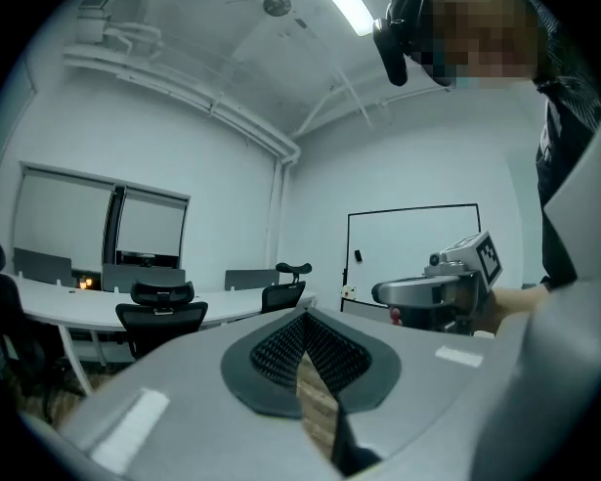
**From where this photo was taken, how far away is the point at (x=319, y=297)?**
Roughly 1.922 m from the viewpoint.

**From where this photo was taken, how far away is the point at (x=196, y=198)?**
Roughly 1.440 m from the viewpoint.

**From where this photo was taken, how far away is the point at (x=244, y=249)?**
Roughly 1.914 m from the viewpoint.

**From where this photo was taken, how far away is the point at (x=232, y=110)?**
Roughly 1.361 m from the viewpoint.

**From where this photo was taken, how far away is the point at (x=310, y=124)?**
Roughly 2.133 m from the viewpoint.

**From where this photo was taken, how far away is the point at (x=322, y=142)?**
Roughly 2.207 m from the viewpoint.

